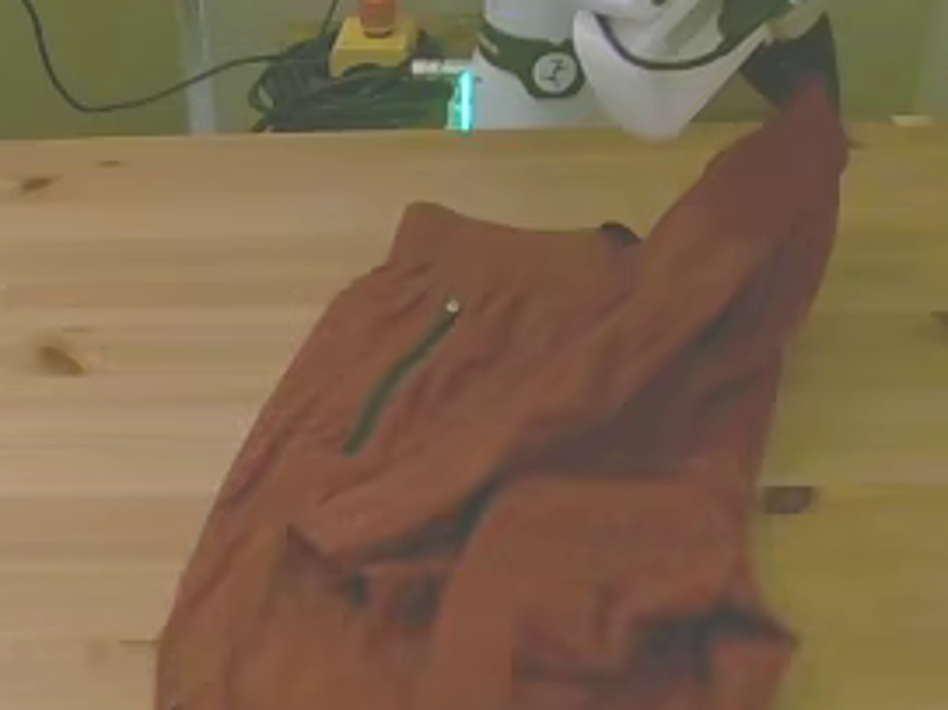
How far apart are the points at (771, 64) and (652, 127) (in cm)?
8.9
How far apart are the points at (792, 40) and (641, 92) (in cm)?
11.5
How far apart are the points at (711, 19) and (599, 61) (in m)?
0.058
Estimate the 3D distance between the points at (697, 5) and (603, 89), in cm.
6.1
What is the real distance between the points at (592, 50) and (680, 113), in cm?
5.5
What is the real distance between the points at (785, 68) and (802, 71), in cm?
1.5
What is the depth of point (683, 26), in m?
0.660
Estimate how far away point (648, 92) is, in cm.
65.6
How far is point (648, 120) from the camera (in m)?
0.670
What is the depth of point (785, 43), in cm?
71.4
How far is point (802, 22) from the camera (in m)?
0.716
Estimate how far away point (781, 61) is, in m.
0.718
